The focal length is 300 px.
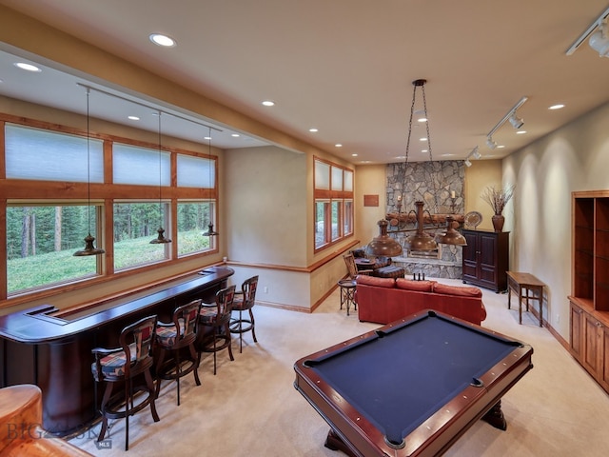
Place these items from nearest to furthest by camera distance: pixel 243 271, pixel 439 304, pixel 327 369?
pixel 327 369 → pixel 439 304 → pixel 243 271

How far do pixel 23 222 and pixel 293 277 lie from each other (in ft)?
13.5

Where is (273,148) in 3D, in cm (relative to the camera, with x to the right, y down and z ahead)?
(-64, -166, 615)

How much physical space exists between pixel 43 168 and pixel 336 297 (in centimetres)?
566

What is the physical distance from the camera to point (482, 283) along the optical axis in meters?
7.57

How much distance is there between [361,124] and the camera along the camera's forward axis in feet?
14.6

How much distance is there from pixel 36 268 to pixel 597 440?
6.06 metres

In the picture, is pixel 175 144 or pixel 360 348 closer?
pixel 360 348

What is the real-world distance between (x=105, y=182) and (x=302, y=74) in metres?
3.26

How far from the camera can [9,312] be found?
3.23m

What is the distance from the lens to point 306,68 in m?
2.54

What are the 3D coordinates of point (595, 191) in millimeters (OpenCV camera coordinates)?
(3401, -429, 3486)

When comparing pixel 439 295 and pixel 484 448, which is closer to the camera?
pixel 484 448

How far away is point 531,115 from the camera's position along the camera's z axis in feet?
13.0

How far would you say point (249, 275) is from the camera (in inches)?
252

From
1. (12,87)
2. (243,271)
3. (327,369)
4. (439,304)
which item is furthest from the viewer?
(243,271)

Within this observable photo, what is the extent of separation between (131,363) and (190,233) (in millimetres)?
3372

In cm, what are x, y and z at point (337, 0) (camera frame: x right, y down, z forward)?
(18, -128, 167)

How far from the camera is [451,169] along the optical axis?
881 centimetres

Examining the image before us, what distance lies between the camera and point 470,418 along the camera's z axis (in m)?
2.01

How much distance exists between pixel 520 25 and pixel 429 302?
4.04m

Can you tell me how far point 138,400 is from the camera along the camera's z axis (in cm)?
337

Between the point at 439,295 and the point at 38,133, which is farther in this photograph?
the point at 439,295
